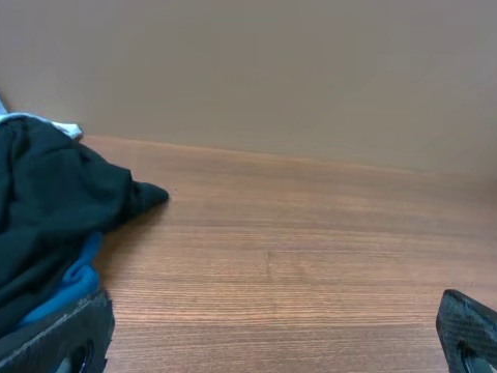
Fingertips: closer than 20 centimeters to the black garment seen at 51,196? Reply YES or NO. Answer: NO
